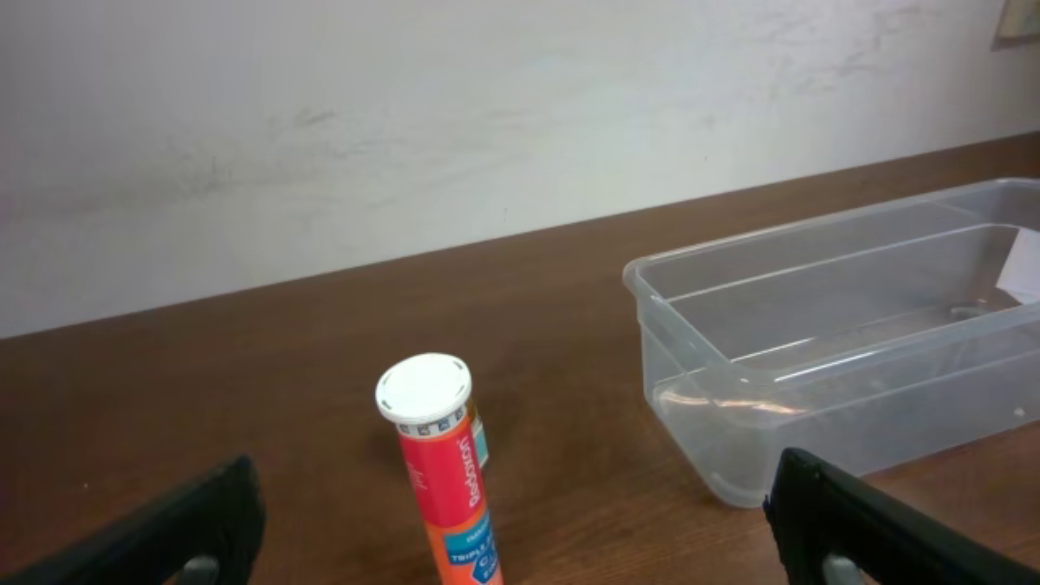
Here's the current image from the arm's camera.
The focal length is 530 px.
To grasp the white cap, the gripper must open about three centimetres.
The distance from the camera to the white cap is eighteen centimetres.
